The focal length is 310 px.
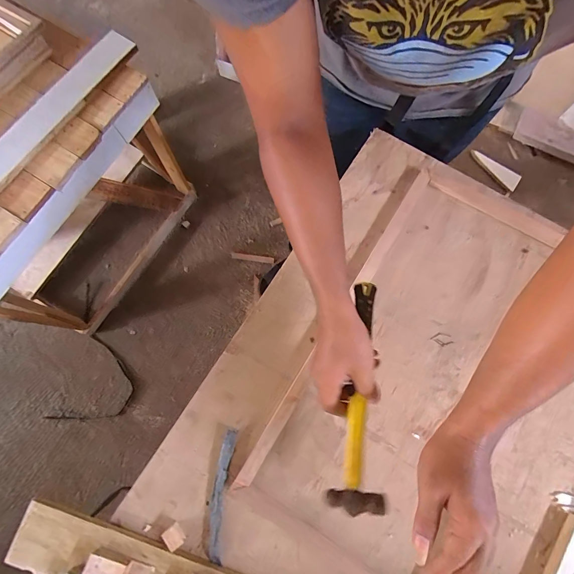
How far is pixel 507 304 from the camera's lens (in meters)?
0.54

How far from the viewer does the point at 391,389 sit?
0.50 metres

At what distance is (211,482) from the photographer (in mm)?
467

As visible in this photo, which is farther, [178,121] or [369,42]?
[178,121]

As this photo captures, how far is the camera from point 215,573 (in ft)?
1.42

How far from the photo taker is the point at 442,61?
0.29 meters

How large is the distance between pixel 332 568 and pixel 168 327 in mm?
1033

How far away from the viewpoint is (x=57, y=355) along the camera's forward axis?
1239 mm

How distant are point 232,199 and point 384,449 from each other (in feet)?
3.89

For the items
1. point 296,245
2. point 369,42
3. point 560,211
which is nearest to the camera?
point 369,42

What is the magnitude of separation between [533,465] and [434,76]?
1.848 feet

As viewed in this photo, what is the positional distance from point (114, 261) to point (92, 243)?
118mm

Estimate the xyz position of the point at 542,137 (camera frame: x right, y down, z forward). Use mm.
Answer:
(1147, -673, 1402)

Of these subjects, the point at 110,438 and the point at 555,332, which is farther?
the point at 110,438

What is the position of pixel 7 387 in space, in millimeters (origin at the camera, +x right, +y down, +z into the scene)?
(-1051, 379, 1173)

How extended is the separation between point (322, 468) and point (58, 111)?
1.05 meters

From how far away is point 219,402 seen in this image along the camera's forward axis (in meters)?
0.49

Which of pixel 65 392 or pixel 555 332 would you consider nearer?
pixel 555 332

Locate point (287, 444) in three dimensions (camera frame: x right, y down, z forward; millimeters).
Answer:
(0, 246, 487)

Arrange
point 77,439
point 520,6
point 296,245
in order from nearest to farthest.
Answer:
point 520,6 < point 296,245 < point 77,439

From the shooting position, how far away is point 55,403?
1195mm

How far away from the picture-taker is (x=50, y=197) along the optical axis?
2.454ft

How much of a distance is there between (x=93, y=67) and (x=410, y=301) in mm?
948
